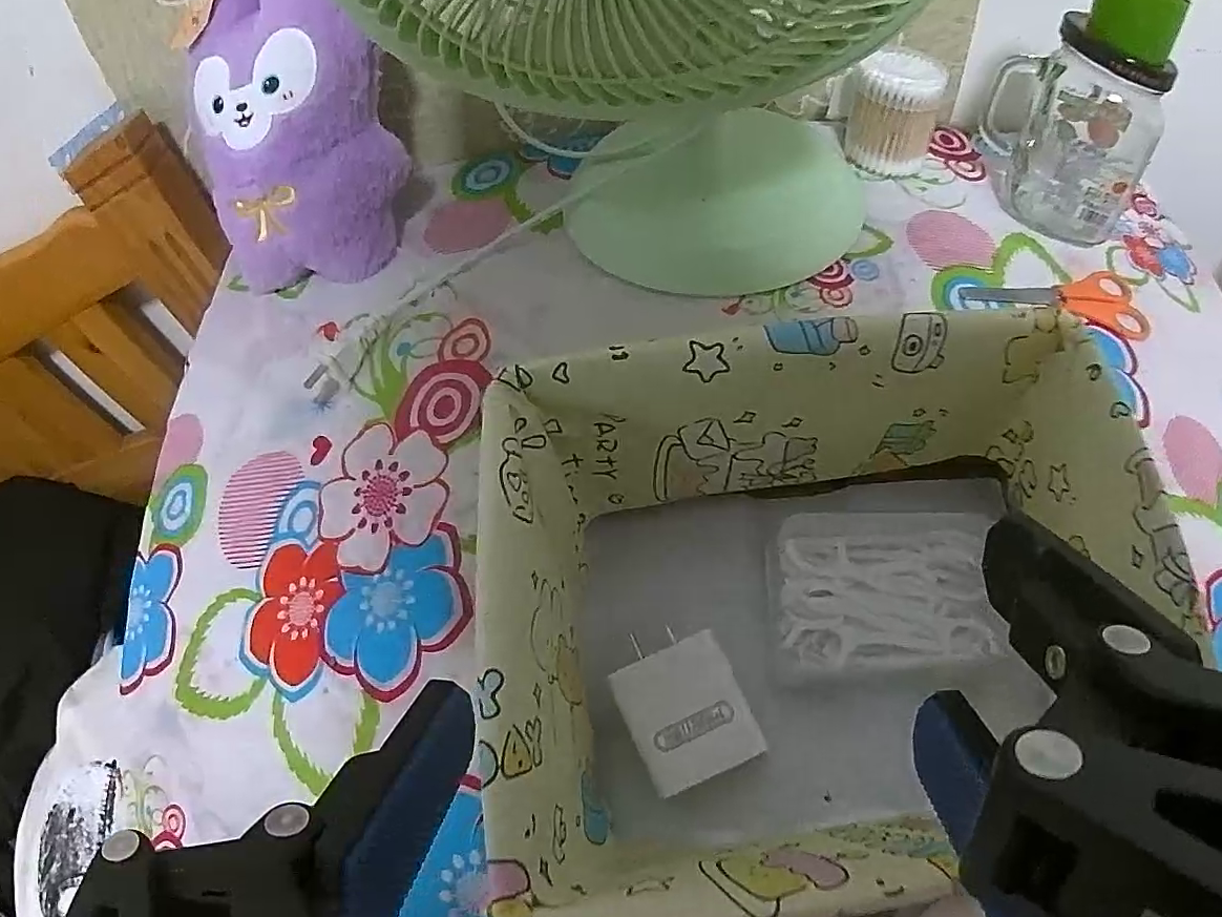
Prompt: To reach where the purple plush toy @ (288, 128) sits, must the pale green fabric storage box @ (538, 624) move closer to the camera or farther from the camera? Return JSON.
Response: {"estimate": "farther"}

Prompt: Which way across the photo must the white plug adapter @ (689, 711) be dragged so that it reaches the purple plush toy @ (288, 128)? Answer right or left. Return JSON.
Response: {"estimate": "left"}

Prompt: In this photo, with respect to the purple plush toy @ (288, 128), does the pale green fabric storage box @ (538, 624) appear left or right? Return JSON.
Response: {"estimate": "right"}

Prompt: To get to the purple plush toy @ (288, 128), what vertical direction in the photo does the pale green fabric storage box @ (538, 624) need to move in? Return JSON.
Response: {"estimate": "up"}

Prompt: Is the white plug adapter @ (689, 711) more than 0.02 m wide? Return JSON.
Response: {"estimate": true}

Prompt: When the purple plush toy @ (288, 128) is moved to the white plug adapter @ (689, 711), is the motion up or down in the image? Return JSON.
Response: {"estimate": "down"}

